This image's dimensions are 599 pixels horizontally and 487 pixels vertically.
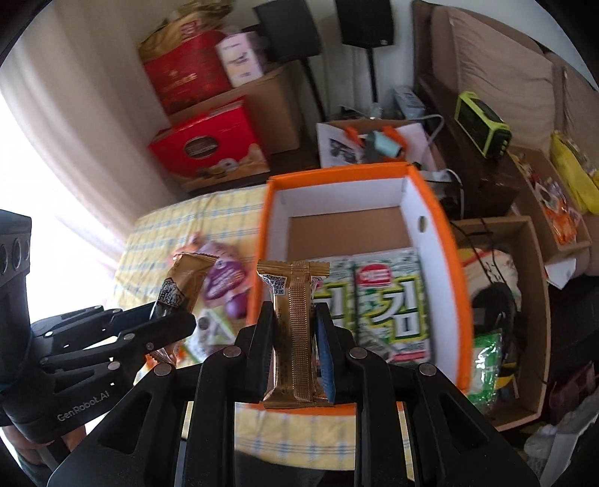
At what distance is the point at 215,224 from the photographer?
0.363 metres

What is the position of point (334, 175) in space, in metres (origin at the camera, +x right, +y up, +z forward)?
(0.047, 0.085, 0.256)

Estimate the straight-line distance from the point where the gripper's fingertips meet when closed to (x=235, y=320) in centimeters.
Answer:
14.9

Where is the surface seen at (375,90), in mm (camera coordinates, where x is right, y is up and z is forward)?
(317, 613, 699)

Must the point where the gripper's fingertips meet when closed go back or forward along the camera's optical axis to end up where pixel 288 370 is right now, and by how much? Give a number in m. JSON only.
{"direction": "back", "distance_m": 0.030}

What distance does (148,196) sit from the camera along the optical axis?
0.524m

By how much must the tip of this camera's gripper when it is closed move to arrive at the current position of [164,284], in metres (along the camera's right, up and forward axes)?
(-0.090, 0.012, 0.011)

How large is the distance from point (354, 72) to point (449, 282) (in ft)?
2.996

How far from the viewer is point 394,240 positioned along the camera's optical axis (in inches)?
10.56

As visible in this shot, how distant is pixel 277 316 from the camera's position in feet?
0.352

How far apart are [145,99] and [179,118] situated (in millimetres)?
140

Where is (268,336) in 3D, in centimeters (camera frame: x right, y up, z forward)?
(-1.0, -3.6, 9.0)

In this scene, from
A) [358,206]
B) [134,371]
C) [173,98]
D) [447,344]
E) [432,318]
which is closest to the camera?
[134,371]

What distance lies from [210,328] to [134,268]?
249 millimetres

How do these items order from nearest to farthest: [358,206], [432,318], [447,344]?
[447,344] → [432,318] → [358,206]

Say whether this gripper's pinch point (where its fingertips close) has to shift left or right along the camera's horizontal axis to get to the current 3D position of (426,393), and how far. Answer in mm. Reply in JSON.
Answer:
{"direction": "right", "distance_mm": 41}

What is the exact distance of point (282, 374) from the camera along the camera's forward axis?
3.87 inches

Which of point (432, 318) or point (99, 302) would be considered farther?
point (99, 302)

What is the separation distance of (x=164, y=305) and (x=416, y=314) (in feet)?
0.733

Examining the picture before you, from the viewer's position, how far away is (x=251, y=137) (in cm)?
56.5

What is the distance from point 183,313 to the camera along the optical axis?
0.134 metres

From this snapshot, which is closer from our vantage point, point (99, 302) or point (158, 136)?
point (99, 302)

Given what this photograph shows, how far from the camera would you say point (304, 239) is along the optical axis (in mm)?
300

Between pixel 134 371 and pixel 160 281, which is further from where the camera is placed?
pixel 160 281

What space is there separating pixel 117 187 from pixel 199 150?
0.263 meters

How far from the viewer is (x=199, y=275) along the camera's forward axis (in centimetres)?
14.6

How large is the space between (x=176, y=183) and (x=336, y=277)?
668 mm
